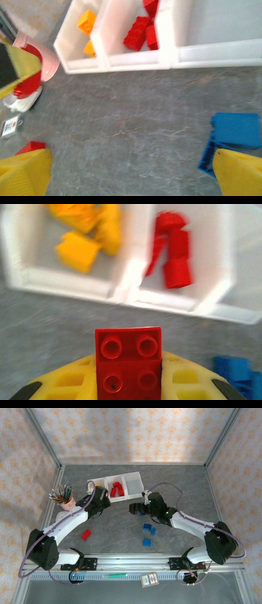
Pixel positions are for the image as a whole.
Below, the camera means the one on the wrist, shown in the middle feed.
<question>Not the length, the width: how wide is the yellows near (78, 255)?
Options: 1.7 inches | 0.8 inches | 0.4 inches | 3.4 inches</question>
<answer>1.7 inches</answer>
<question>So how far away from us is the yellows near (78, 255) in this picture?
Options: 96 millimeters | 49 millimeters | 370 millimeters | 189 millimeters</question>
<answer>189 millimeters</answer>
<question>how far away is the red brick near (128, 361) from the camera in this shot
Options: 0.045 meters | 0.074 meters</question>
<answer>0.074 meters</answer>
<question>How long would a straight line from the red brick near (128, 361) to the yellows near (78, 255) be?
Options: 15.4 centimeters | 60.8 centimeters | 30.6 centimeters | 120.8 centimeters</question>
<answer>15.4 centimeters</answer>
